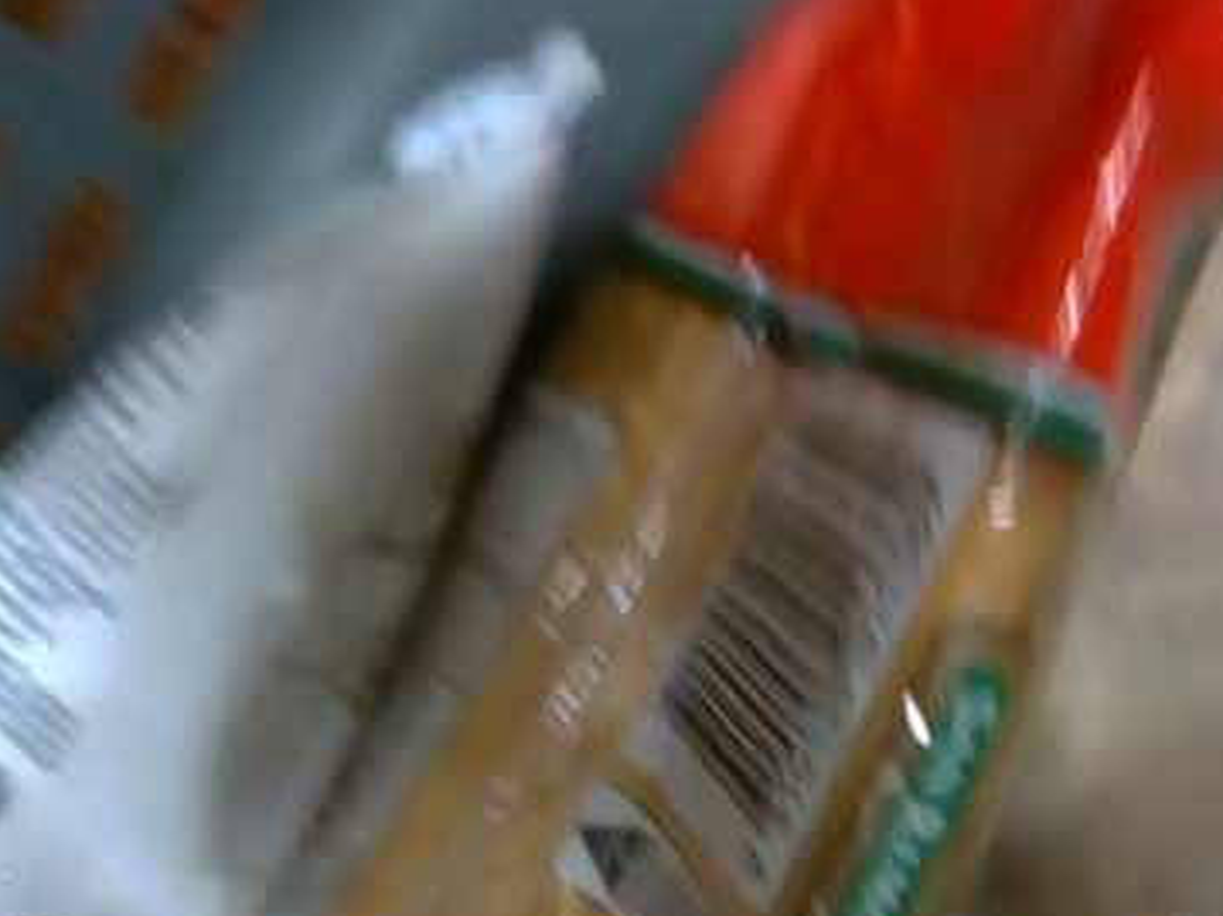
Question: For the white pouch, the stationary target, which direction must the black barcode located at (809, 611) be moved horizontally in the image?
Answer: Left

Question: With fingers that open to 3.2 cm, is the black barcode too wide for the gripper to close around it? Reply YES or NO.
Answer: NO

